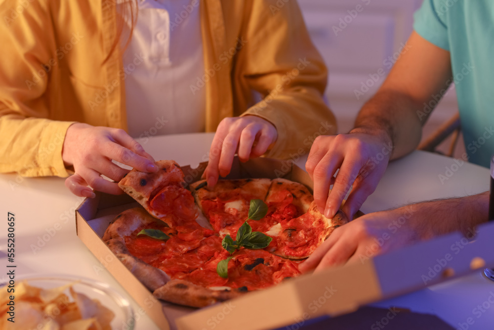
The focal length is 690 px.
1. What's the distance to the whole pizza in box at pixel <215, 233> from the camera position (inches)?
35.8 inches
2. What's the distance to the spot at <258, 244> from the camera position (inches)?
33.7 inches
3. What's the distance to the spot at <395, 116> from the camera position (inches)?
46.7 inches
